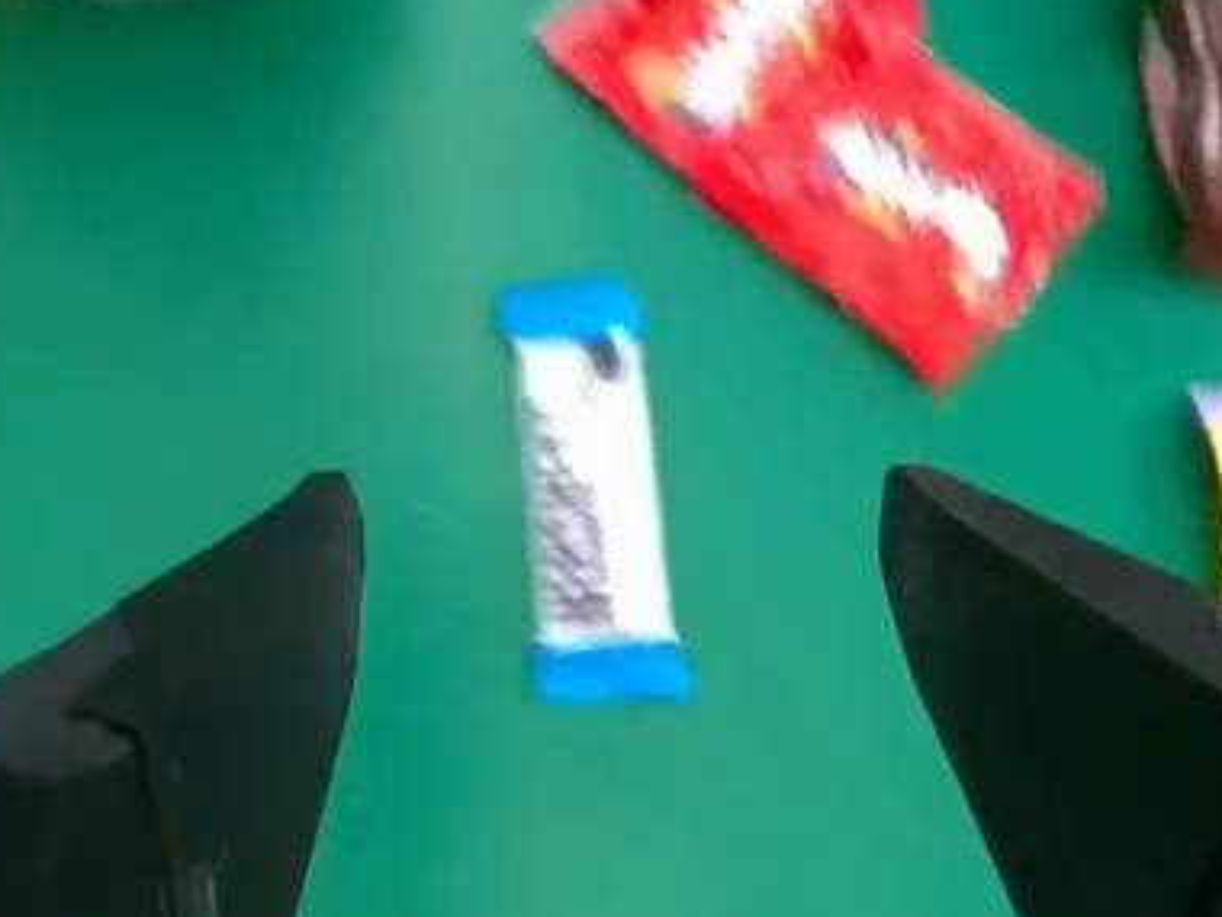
Splitting the image down the middle and listing items per half, on which half's list, left or right, does the red packet at (818, 101) appear?
A: right B: left
-> A
For the red packet at (818, 101) to come late in a sideways sweep across the picture, which side should the sweep start on, right or left?
A: right B: left
-> B
If the items were listed from top to bottom as they appear in the image, would the blue-white bar come before the red packet at (818, 101)?
A: no B: yes
-> A
Does a band rising from the image's bottom edge touch the red packet at (818, 101) before it touches the blue-white bar?
A: yes B: no
-> B
